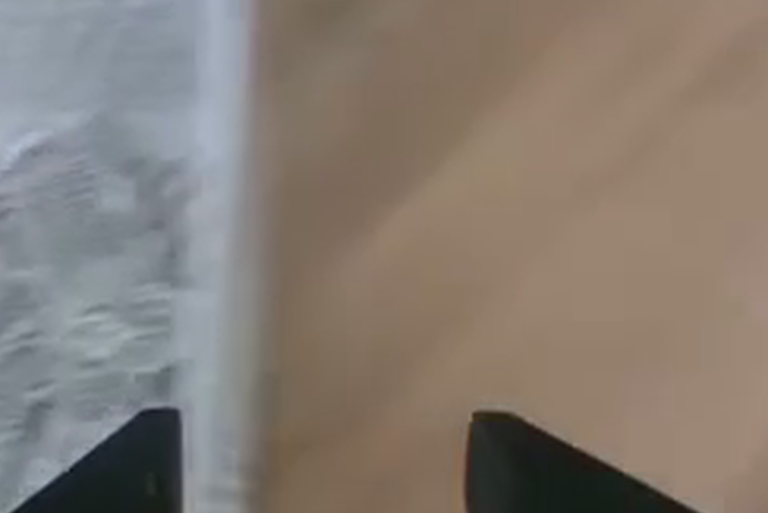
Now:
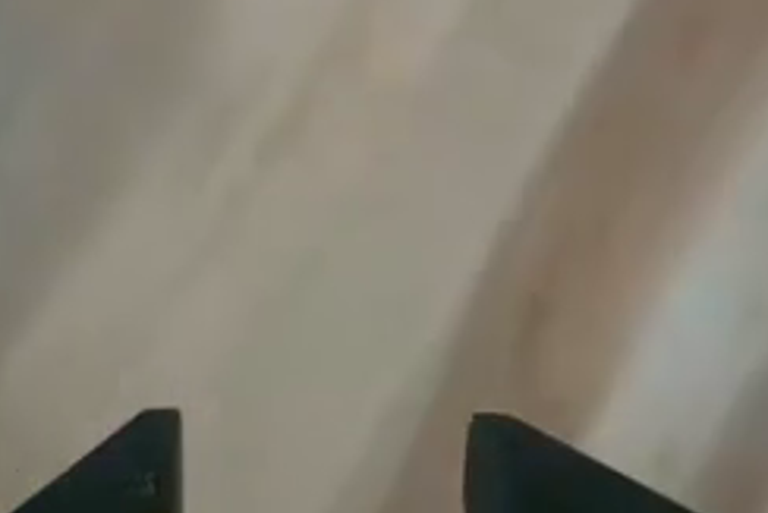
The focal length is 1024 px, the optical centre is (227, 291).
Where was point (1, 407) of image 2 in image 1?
[338, 299]
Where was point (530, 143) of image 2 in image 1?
out of view
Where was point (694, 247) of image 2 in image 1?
out of view
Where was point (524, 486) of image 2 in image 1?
on the gripper
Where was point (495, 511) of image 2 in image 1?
on the gripper
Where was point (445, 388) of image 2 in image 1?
out of view
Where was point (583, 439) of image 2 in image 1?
out of view
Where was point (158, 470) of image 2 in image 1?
on the gripper
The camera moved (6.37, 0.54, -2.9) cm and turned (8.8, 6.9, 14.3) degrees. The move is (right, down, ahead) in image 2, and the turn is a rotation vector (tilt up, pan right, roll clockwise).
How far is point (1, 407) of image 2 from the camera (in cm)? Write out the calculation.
In image 1: (338, 299)
Lens distortion: small
Without the rotation = (338, 299) rotated by (-8.8, -6.9, -14.3) degrees = (234, 443)
Shift in x = 234 - 1 = 233 px
Pixels from centre = 234 - 227 = 7 px
Depth = (focal length * move right - pixels from centre * move ahead) / shift = (1024 * 6.37 - 7 * (-2.9)) / 233 = (6522.88 - (-20.3)) / 233 = 6543.18 / 233 = 28.1 cm
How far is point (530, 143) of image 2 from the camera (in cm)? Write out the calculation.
In image 1: out of view, so can't triangulate
Estimated depth: about 27.6 cm
